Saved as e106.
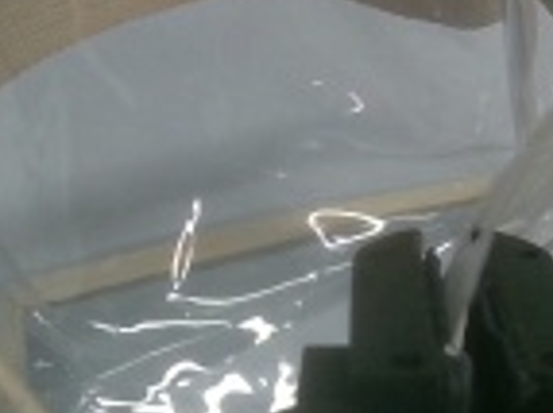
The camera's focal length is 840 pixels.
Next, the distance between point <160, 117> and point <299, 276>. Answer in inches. Around 3.3 inches, point to point.
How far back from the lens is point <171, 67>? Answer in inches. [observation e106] Point <171, 67> sits about 13.4 inches away.
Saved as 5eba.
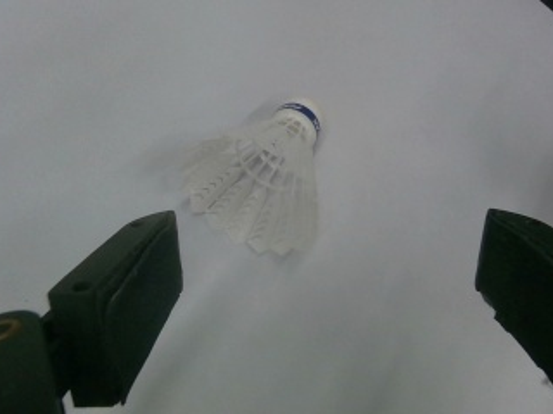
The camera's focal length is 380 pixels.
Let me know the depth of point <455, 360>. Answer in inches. The camera is 7.5 inches from point <455, 360>.
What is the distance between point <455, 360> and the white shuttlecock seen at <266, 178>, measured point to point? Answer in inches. I get 5.4 inches.
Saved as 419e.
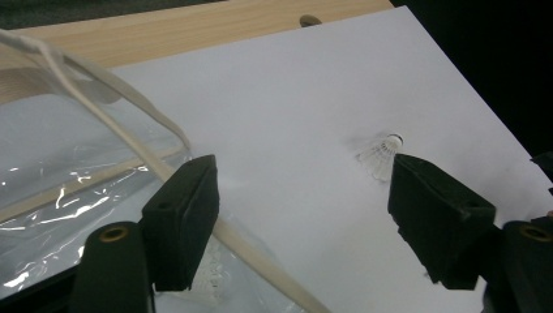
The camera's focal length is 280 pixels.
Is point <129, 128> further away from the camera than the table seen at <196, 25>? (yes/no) No
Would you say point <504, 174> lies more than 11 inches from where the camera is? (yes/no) Yes
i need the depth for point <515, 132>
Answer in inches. 24.2 inches or so.
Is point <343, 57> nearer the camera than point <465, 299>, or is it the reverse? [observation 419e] Point <465, 299> is closest.
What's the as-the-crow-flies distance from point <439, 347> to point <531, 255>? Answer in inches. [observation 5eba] I'd say 5.4 inches.
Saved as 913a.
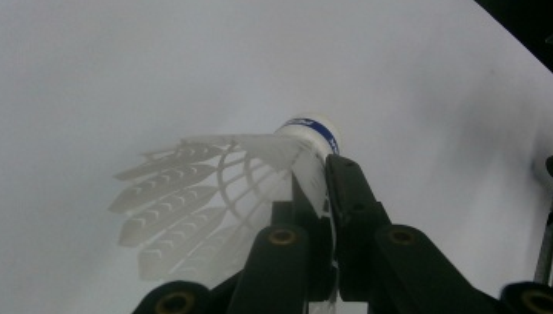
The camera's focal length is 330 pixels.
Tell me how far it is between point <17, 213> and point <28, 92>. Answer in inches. Just about 2.7 inches.
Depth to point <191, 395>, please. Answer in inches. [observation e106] 12.3 inches.
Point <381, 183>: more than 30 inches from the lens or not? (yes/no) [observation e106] No
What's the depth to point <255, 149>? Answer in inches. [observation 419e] I'd say 14.5 inches.
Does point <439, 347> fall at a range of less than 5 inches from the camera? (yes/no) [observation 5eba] No
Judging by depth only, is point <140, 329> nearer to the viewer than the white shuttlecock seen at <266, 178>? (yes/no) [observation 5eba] Yes
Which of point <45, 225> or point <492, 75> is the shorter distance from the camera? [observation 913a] Going with point <45, 225>.
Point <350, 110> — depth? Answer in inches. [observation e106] Approximately 13.8 inches.
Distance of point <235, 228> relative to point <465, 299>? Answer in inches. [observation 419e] Best guess: 12.7 inches.
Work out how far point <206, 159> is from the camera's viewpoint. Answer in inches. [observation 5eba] Depth: 7.7 inches.
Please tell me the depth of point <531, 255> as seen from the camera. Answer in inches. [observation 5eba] 3.0 inches.
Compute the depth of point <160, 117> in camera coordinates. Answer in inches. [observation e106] 13.4 inches or so.
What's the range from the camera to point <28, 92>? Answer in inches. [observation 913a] I'd say 7.5 inches.
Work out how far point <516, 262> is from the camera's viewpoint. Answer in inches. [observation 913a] I'd estimate 10.1 inches.
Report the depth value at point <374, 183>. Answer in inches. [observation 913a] Approximately 9.6 inches.
